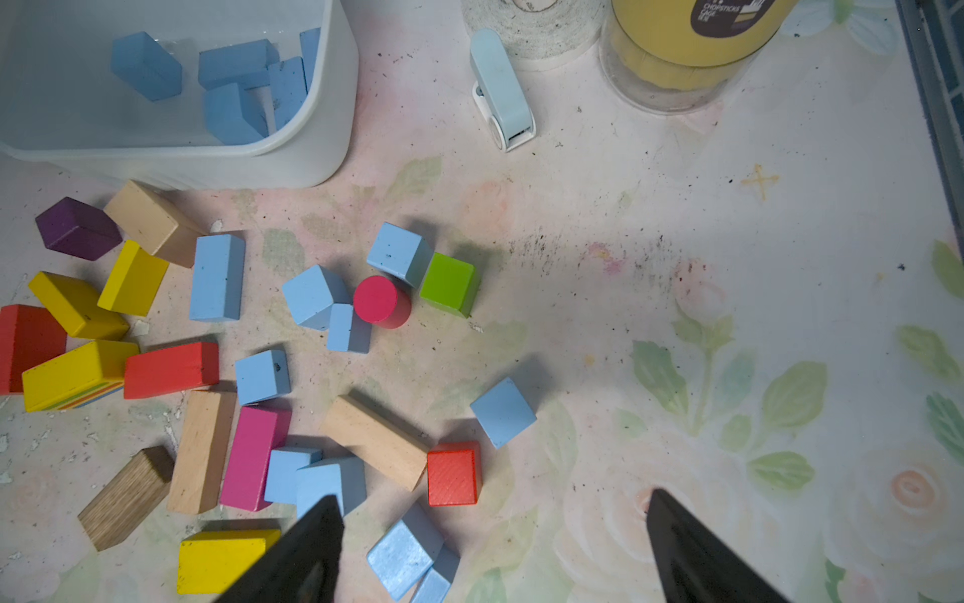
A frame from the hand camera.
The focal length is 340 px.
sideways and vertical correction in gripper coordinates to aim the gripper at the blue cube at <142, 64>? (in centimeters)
28.2 left; 13.3 up
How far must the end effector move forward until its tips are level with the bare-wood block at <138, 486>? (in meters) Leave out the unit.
0.095
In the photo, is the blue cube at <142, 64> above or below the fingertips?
above
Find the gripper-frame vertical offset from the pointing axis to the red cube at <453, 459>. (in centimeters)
7.8 down
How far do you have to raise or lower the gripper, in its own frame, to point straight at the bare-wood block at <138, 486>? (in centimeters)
11.7 down
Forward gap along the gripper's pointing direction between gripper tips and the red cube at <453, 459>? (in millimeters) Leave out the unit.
84
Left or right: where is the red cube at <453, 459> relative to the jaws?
left
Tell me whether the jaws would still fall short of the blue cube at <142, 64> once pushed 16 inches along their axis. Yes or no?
no
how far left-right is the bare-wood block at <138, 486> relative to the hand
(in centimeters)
24.4 left
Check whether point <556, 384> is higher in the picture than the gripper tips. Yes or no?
yes
